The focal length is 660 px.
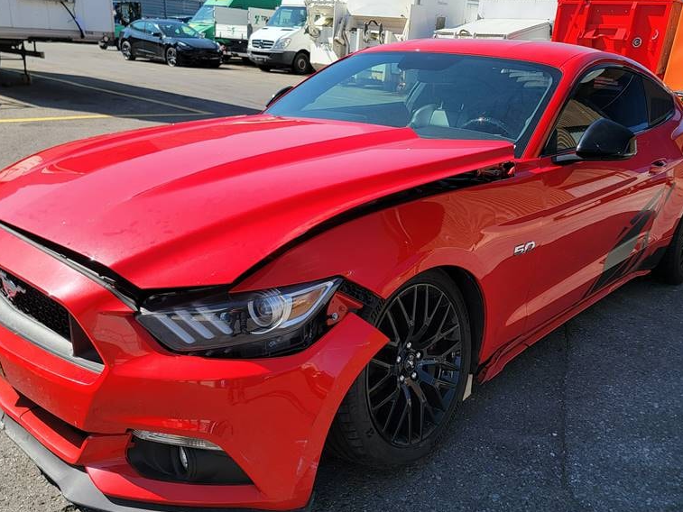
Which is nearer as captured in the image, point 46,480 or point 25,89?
point 46,480

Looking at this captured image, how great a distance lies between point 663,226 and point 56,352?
3.79 metres

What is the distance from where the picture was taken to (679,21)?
44.4 feet

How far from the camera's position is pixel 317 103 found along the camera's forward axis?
143 inches

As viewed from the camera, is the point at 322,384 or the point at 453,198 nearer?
the point at 322,384

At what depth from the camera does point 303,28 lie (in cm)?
2192

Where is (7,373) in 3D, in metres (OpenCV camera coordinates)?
(-1.07, 0.38, 2.08)

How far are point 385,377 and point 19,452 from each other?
58.2 inches

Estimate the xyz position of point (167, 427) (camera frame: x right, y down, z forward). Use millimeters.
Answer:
(-481, 475, 1787)

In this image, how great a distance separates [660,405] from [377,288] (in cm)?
197

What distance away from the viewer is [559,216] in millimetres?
2977

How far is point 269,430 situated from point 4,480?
1219 mm

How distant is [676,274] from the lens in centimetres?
477

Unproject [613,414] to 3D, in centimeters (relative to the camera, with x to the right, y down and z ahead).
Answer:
(129, 75, 310)

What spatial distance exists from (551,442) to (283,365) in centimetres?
156

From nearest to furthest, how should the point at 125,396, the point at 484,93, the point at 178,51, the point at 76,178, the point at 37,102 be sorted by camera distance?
the point at 125,396 → the point at 76,178 → the point at 484,93 → the point at 37,102 → the point at 178,51

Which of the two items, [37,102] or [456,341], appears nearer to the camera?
[456,341]

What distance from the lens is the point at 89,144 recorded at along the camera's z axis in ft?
9.33

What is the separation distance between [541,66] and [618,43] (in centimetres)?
1236

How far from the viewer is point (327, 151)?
2.58 metres

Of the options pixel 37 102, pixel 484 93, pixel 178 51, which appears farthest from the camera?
pixel 178 51

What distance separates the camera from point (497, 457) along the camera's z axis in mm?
2685

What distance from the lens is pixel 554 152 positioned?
3.02 metres
